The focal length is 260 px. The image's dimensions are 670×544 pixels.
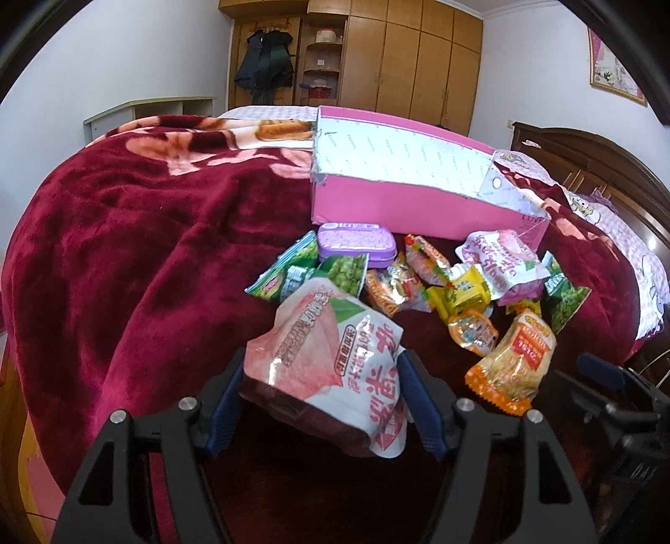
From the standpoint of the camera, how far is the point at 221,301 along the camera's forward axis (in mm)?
156

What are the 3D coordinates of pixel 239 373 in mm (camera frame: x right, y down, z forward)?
(-33, 34, 93)

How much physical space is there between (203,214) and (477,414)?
21.4 centimetres

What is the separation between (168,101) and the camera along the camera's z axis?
103.0 centimetres

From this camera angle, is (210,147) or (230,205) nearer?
(230,205)

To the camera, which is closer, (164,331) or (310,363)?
(310,363)

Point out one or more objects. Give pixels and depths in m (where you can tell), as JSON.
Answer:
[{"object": "purple tin", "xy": [356, 247], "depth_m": 0.174}, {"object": "open pink box", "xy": [418, 196], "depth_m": 0.186}, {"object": "orange pack", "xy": [515, 359], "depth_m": 0.115}, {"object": "dark wooden headboard", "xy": [594, 167]}]

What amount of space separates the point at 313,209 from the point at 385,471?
0.613ft

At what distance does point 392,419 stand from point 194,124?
53.7 centimetres

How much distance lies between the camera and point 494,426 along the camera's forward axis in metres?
0.061

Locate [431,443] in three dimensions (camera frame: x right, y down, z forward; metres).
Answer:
(0.035, 0.051, 0.067)

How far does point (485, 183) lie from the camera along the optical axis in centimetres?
31.7

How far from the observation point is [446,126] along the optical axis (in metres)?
2.315

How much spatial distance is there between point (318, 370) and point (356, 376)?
1.6cm

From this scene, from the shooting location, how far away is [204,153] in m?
0.349

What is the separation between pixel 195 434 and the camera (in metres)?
0.063

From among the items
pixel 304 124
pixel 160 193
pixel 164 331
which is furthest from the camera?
pixel 304 124

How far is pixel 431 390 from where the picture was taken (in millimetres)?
82
